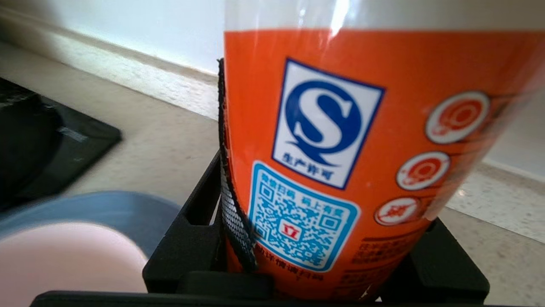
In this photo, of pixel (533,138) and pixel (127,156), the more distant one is pixel (127,156).
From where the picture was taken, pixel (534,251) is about 210 millimeters away.
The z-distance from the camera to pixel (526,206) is 223 millimeters.
